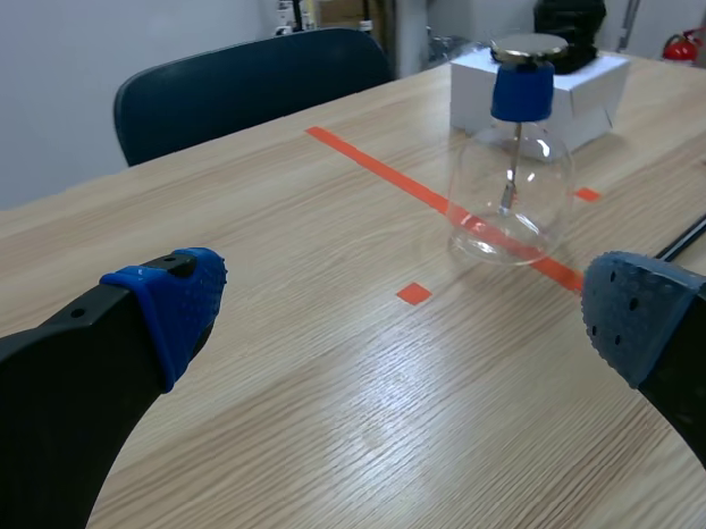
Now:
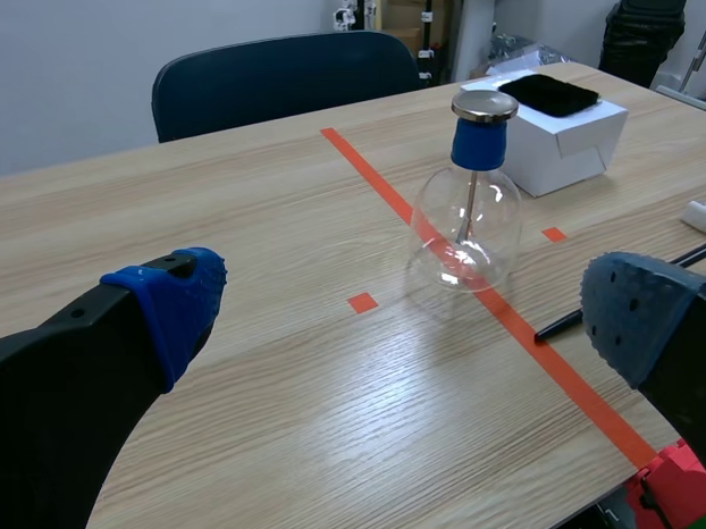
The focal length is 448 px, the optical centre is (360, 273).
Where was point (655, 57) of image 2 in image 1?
[585, 40]
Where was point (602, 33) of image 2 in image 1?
[532, 24]
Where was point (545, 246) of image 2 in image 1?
[584, 207]
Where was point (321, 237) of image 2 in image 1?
[343, 234]
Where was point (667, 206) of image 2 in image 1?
[685, 151]
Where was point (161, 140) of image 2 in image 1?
[130, 163]
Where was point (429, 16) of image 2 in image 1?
[369, 24]
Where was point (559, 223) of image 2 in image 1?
[587, 182]
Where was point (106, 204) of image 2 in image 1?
[84, 237]
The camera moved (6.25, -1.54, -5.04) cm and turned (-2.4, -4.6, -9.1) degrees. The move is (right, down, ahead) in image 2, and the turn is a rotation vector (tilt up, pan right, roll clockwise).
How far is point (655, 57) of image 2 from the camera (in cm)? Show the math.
Same point in image 1: (585, 40)
Lens distortion: small
With the camera's turn undone = (585, 40) rotated by (2.4, 4.6, 9.1) degrees = (676, 48)
Parallax in x = 676 - 655 = 21 px
Pixels from centre = 676 - 360 = 316 px
Depth = (focal length * move right - pixels from centre * move ahead) / parallax = (448 * 6.25 - 316 * (-5.04)) / 21 = (2800 - (-1592.64)) / 21 = 4392.64 / 21 = 209.2 cm
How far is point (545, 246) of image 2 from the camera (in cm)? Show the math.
Same point in image 1: (584, 207)
Lens distortion: small
With the camera's turn undone = (584, 207) rotated by (2.4, 4.6, 9.1) degrees = (642, 225)
Parallax in x = 642 - 545 = 97 px
Pixels from centre = 642 - 360 = 282 px
Depth = (focal length * move right - pixels from centre * move ahead) / parallax = (448 * 6.25 - 282 * (-5.04)) / 97 = (2800 - (-1421.28)) / 97 = 4221.28 / 97 = 43.5 cm
